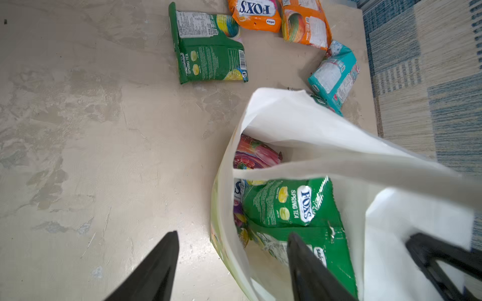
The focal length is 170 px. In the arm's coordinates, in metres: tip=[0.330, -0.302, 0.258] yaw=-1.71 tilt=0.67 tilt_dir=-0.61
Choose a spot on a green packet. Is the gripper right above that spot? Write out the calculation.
Green packet: pixel (287, 206)
Where the gripper would land: (186, 189)
Offset right in the picture ≈ 0.090 m
Offset up in the picture ≈ -0.001 m
Picture right, in the arm's axes = (cos(yaw), sin(yaw)) = (cos(-1.71), sin(-1.71)) = (-0.139, -0.990)
Picture up, in the arm's axes = (-sin(yaw), cos(yaw)) = (0.990, -0.139)
Move = offset right × picture right + offset up × picture up = 0.090 × (-0.139, -0.990) + (-0.001) × (0.990, -0.139) = (-0.013, -0.089) m
Goal = tip + move = (0.330, -0.302) + (-0.013, -0.089) = (0.317, -0.391) m
Distance to move = √((-0.013)² + (-0.089)²) = 0.090 m
Lined up (within 0.02 m)? 0.090 ≥ 0.02, so no
